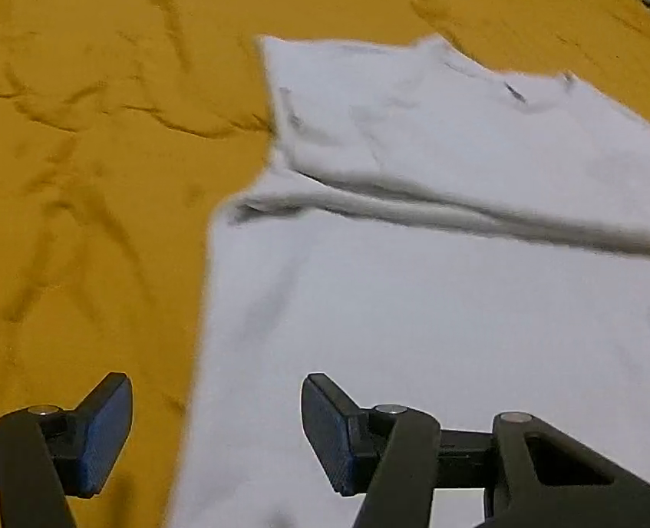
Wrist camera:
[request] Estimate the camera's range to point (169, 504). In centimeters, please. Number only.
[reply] 20.3
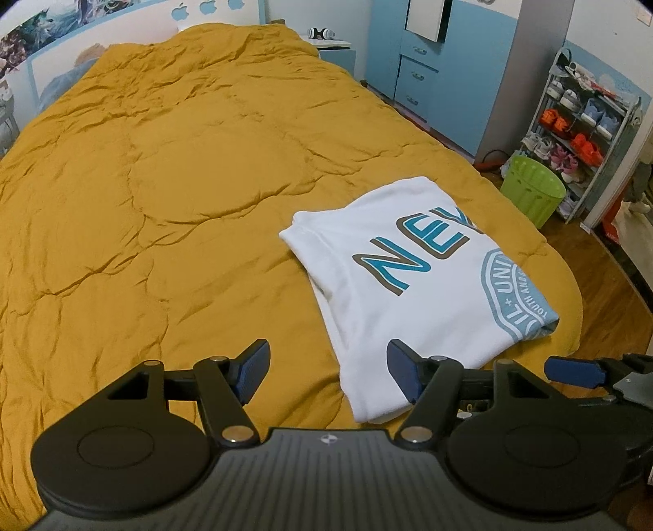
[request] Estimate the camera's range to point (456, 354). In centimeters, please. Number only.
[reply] 26.5
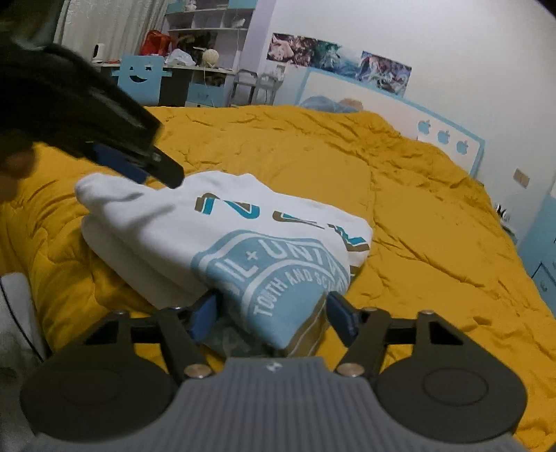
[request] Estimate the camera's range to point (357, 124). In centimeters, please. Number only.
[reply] 147.5
